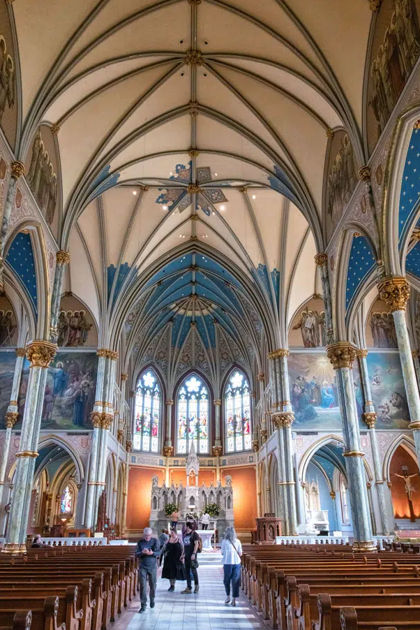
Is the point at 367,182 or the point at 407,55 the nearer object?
the point at 407,55

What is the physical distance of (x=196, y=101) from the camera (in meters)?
19.3

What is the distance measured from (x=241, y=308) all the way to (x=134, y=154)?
47.1 feet

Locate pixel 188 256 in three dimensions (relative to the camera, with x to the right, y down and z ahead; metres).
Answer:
(-1.28, -3.49, 30.13)

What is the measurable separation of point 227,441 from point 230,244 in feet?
60.7

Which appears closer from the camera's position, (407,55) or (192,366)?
(407,55)

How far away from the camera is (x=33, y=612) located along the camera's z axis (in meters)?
4.42

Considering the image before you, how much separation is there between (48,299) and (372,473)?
17.0m

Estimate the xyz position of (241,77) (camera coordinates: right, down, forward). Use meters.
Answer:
(1.11, -8.30, 17.70)

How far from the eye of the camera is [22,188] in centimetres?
1434

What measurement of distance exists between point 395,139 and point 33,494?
28.7 meters

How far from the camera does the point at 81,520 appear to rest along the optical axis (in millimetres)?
22697

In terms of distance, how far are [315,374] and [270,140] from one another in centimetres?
1233

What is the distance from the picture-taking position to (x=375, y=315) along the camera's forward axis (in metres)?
27.3

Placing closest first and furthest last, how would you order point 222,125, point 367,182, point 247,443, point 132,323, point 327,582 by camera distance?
point 327,582 → point 367,182 → point 222,125 → point 132,323 → point 247,443

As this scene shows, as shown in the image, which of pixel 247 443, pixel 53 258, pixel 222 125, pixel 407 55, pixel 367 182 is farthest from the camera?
pixel 247 443

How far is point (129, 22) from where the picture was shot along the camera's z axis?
14973mm

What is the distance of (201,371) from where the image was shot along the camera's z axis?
41.3m

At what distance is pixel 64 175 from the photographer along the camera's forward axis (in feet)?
58.0

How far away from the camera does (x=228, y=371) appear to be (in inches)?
1596

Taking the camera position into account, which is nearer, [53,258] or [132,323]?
[53,258]

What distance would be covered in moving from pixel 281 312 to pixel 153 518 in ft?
53.3

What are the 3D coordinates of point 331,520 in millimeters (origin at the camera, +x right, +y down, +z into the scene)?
(7658, 12932, 31236)
